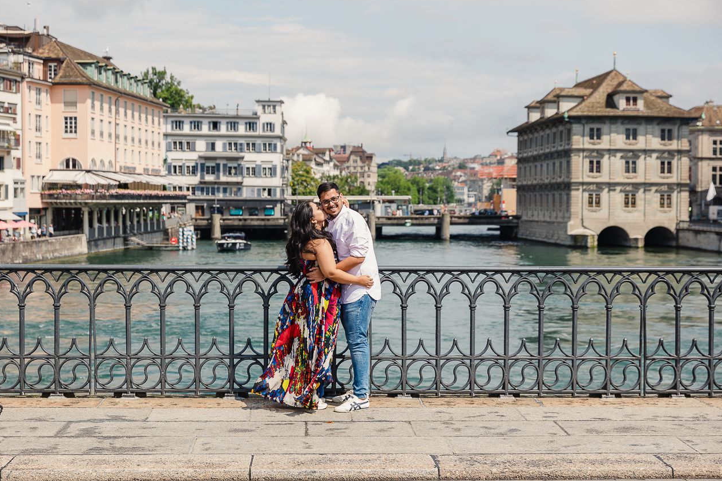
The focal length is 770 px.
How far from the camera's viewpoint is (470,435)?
516 centimetres

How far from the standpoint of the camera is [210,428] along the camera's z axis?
5287mm

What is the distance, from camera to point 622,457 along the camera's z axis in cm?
464

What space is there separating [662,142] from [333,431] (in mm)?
70567

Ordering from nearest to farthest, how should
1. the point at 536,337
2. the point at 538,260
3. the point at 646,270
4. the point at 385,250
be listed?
the point at 646,270 → the point at 536,337 → the point at 538,260 → the point at 385,250

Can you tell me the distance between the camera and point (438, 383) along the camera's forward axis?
20.7 ft

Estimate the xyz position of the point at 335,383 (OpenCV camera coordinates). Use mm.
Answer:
(-211, 1173, 6321)

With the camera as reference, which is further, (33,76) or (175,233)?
(175,233)

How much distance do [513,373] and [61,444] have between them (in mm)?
16615

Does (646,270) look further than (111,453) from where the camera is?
Yes

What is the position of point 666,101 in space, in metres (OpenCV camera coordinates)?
(29.44, -13.37, 74.08)

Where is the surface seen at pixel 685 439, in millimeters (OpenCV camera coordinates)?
(2128, 1304, 5045)

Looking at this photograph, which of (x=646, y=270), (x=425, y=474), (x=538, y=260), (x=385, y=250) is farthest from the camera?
(x=385, y=250)

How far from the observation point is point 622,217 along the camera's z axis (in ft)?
230

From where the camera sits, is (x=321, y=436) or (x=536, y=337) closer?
(x=321, y=436)

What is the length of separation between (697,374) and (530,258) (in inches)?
1525

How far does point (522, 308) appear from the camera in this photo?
101 feet

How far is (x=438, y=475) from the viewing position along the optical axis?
14.8 feet

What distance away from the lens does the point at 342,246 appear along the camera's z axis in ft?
19.2

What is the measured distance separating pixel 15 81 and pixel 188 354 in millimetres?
55369

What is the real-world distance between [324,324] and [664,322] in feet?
74.9

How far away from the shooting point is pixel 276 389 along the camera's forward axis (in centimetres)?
592

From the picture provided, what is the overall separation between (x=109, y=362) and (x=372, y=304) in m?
15.8
